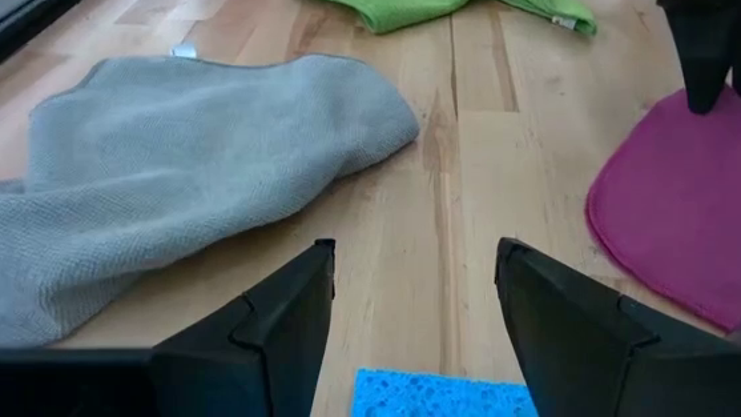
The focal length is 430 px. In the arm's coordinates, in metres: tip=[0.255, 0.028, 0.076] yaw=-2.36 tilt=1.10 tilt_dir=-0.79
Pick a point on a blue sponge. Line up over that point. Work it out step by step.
Blue sponge: pixel (442, 395)
Spot straight below the gripper: (405, 372)
Gap right in the picture ≈ 0.013 m
Gap up in the picture ≈ -0.008 m
Picture right, in the arm's axes = (cos(yaw), sin(yaw)) = (cos(-2.36), sin(-2.36)) = (-0.710, -0.704)
Picture up, in the arm's axes = (-sin(yaw), cos(yaw)) = (0.704, -0.710)
Move = gap right * picture right + gap up * picture up = 0.013 * (-0.710, -0.704) + (-0.008) * (0.704, -0.710) = (-0.015, -0.003) m
Goal = tip + move = (0.255, 0.028) + (-0.015, -0.003) = (0.240, 0.025) m
Distance to move = sqrt((-0.015)^2 + (-0.003)^2) = 0.015 m
Lined up already (within 0.02 m)? 0.015 < 0.02, so yes
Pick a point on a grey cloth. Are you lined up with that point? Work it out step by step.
Grey cloth: pixel (177, 191)
Spot straight below the gripper: (405, 372)
Gap right in the picture ≈ -0.117 m
Gap up in the picture ≈ 0.089 m
Picture right, in the arm's axes = (cos(yaw), sin(yaw)) = (cos(-2.36), sin(-2.36)) = (-0.710, -0.704)
Picture up, in the arm's axes = (-sin(yaw), cos(yaw)) = (0.704, -0.710)
Move = gap right * picture right + gap up * picture up = -0.117 * (-0.710, -0.704) + 0.089 * (0.704, -0.710) = (0.146, 0.019) m
Goal = tip + move = (0.255, 0.028) + (0.146, 0.019) = (0.401, 0.047) m
Distance to move = sqrt(0.146^2 + 0.019^2) = 0.147 m
Lined up (within 0.02 m)? 0.147 >= 0.02, so no
